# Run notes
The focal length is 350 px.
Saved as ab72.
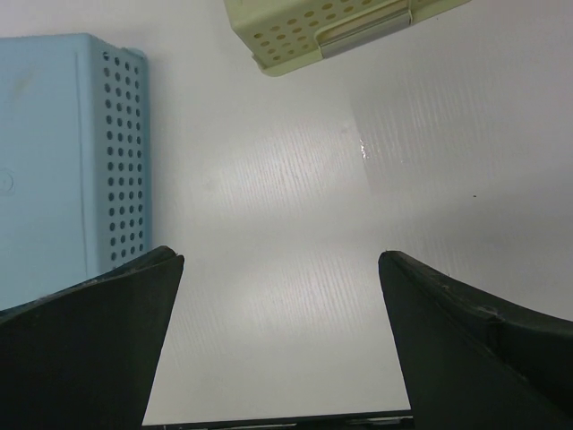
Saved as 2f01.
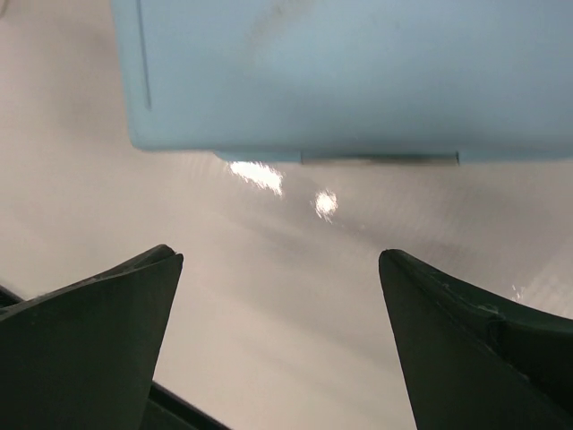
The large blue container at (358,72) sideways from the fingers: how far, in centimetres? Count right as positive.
+2.6
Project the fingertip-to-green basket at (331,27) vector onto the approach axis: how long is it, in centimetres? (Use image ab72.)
22.3
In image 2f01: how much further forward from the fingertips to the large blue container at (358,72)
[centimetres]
2.2
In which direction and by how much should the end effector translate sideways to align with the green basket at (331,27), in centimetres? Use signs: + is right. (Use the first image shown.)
+4.1
